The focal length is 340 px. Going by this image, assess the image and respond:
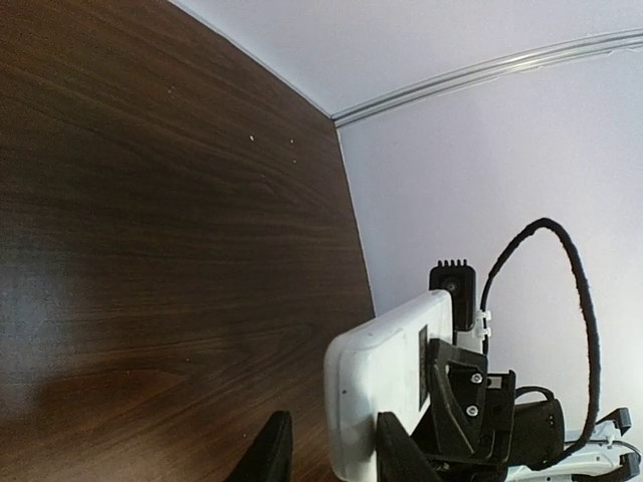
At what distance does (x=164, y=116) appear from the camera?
0.950ft

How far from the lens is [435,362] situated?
0.461ft

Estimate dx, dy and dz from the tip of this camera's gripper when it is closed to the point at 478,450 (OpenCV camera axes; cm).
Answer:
(8.5, 6.2, 6.7)

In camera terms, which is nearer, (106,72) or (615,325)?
(106,72)

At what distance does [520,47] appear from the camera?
570mm

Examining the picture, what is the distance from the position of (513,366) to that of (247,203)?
605 mm

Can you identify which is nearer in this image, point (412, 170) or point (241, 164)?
point (241, 164)

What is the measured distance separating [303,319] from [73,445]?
12.54 inches

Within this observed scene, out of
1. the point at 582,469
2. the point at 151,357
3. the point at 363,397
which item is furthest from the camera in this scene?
the point at 582,469

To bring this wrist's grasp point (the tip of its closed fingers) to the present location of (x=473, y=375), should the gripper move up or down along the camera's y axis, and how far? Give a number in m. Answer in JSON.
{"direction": "down", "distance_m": 0.021}

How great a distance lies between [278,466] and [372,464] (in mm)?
38

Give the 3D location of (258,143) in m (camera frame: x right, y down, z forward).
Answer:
(-0.097, -0.146, 0.436)

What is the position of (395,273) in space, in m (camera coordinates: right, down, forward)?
(0.141, 0.049, 0.725)

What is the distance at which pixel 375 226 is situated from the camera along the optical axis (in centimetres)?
74.9

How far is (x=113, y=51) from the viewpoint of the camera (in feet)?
0.77

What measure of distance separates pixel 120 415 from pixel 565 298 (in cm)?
73.3

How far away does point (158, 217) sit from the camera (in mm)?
266

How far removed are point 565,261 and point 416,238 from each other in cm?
32.5

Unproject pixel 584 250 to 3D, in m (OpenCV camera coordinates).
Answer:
(0.517, -0.001, 0.558)

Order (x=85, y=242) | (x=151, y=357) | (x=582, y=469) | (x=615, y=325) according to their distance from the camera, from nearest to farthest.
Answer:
(x=85, y=242) → (x=151, y=357) → (x=582, y=469) → (x=615, y=325)

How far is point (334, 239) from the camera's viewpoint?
1.913ft

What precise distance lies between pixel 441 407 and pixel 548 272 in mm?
588

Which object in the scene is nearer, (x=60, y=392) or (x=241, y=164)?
(x=60, y=392)

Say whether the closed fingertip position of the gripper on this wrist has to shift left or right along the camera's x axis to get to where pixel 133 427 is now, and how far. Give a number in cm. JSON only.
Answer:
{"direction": "left", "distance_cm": 14.5}

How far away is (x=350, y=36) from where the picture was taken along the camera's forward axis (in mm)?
510

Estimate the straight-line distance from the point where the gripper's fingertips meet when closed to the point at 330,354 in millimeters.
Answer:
23

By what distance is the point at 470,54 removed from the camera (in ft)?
1.95
